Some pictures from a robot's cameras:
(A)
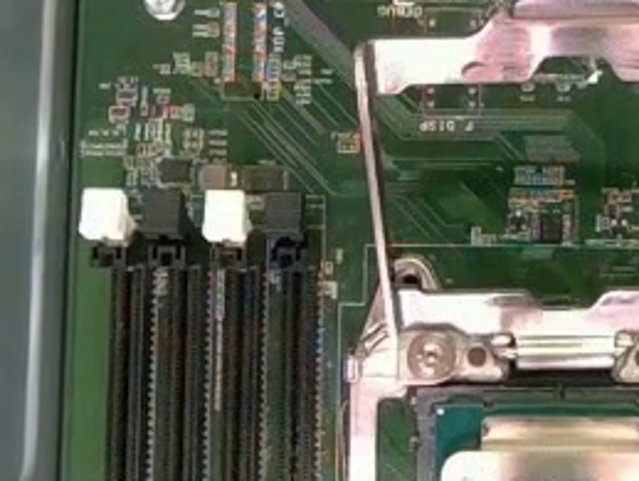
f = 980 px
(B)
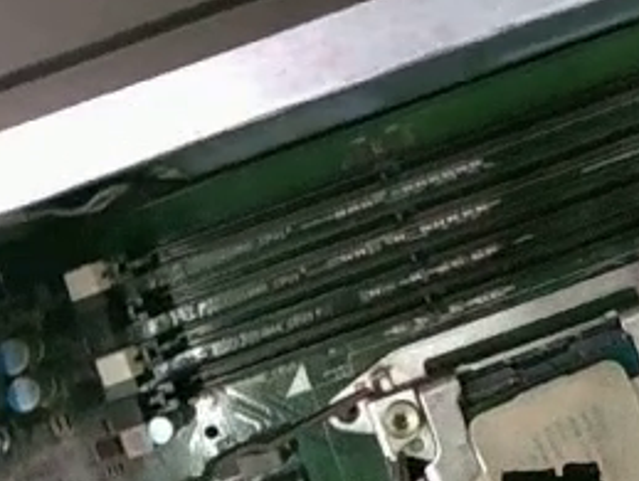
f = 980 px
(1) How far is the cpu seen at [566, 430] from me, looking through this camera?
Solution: 22.1 cm.
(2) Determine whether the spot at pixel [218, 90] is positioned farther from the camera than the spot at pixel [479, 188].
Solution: No.
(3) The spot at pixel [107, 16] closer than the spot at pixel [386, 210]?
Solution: Yes.
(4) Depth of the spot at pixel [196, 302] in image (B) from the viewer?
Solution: 24.0 cm.
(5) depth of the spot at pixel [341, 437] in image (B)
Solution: 23.8 cm.
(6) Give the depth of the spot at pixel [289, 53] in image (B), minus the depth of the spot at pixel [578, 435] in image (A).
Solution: -8.7 cm.
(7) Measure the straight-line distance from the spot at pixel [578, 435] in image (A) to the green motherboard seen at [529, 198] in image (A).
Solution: 4.3 cm.
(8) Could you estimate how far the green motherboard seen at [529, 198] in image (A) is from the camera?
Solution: 17.6 cm.
